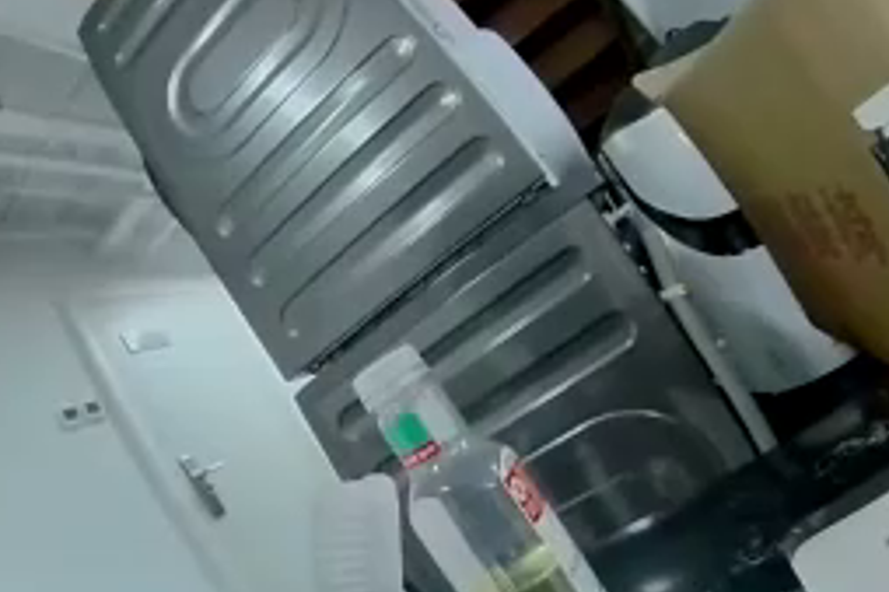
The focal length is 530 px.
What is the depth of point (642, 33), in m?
1.879
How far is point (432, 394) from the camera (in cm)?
28.1
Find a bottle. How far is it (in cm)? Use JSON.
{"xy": [481, 516], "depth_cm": 27.0}
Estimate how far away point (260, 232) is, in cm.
75.9
